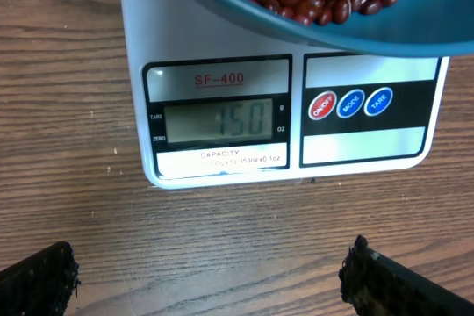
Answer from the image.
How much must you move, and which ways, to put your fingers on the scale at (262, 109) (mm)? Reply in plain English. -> 23 millimetres to the right, 33 millimetres up and 63 millimetres forward, gripper frame.
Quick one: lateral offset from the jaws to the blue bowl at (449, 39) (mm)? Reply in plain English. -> Should be 49 millimetres to the right.
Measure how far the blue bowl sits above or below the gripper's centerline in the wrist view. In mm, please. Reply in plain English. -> The blue bowl is 69 millimetres up.
